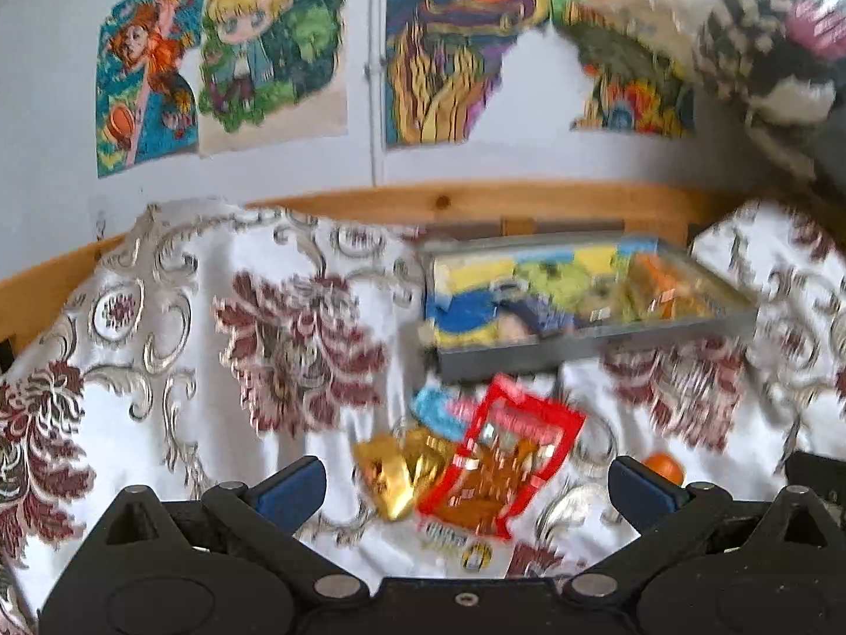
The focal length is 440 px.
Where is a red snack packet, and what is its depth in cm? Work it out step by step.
Pixel: (519, 441)
Edges: (462, 440), (541, 486)
Size in the image = √((541 - 462)² + (486 - 440)²) = 91 px
Physical size ≈ 6.7 cm
Distance = focal length · physical size / size in the image = 440 · 6.7 / 91 = 32.4 cm
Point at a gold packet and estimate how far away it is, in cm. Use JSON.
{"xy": [398, 473], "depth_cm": 28.4}
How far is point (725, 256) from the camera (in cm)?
51.7
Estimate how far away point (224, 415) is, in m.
0.276
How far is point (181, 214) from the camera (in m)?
0.378
